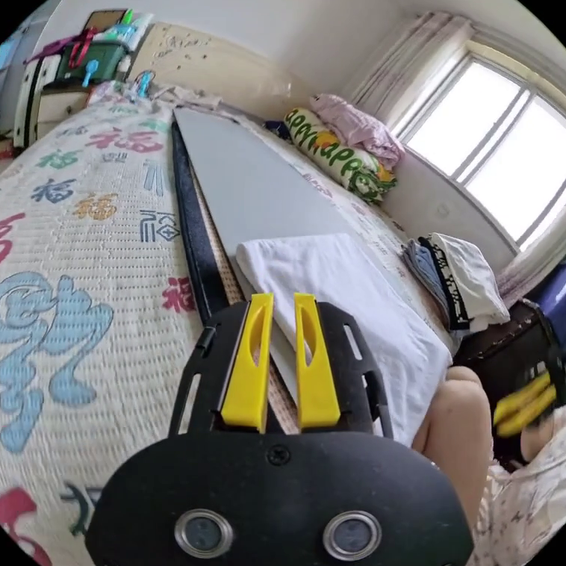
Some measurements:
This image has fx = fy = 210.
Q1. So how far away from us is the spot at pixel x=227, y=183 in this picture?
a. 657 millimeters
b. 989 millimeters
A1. a

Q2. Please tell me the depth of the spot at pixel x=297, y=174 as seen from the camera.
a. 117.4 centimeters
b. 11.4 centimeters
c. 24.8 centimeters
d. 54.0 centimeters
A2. a

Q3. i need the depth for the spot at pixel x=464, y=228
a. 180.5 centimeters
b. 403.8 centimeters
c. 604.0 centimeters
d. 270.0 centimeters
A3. a

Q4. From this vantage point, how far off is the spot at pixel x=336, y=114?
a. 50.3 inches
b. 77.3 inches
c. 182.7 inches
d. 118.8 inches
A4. b

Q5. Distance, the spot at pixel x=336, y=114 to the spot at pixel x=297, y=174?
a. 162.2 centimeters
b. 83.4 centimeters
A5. a

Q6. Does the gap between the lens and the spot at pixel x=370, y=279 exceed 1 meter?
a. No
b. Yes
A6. a

